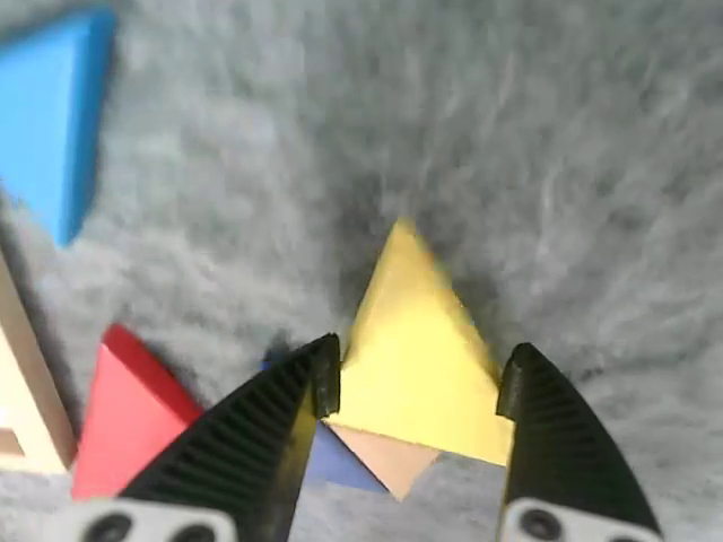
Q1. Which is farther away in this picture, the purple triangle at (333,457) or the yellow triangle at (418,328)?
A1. The purple triangle.

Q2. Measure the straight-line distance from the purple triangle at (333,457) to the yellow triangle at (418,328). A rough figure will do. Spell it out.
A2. Six centimetres.

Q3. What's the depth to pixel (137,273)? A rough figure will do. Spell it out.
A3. Twelve centimetres.

